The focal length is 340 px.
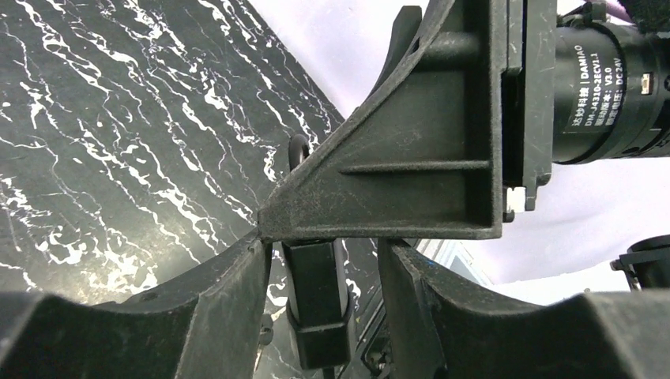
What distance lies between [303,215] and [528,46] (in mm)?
92

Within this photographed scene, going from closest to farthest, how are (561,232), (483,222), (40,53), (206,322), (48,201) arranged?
1. (206,322)
2. (483,222)
3. (48,201)
4. (40,53)
5. (561,232)

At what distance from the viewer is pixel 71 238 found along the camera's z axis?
375 mm

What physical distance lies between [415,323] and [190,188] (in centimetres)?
45.0

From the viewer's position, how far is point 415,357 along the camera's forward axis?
0.276 feet

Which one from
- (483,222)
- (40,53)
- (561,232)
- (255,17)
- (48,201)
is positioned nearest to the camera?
(483,222)

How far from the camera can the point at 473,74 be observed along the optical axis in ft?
0.366

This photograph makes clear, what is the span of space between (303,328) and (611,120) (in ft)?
0.460

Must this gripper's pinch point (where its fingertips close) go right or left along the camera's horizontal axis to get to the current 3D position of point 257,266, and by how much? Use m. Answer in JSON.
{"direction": "left", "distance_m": 0.022}

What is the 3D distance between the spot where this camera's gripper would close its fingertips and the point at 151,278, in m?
0.342

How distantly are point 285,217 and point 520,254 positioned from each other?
74.3 cm

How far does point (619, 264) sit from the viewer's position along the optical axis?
13.96 inches

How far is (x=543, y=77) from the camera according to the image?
110 mm

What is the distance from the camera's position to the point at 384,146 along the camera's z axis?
11.7 cm

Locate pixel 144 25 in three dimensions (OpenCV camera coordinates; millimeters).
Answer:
(-295, -267, 539)

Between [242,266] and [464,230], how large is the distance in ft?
0.230

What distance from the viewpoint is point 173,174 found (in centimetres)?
47.1

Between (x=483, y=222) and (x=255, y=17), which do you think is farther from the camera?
(x=255, y=17)

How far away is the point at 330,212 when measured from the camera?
4.70 inches

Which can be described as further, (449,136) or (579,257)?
(579,257)

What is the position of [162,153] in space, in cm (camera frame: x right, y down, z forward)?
(-23.2, -5.5, 47.3)

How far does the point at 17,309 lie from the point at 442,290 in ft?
0.241

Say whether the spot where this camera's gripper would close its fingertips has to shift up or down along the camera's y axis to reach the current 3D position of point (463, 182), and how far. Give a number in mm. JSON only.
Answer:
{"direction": "up", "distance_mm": 21}

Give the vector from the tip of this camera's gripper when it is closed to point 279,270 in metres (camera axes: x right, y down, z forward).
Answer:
(-0.071, 0.097, 0.355)

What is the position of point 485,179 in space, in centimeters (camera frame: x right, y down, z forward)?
(5.1, -0.4, 11.0)

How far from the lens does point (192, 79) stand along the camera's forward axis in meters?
0.551
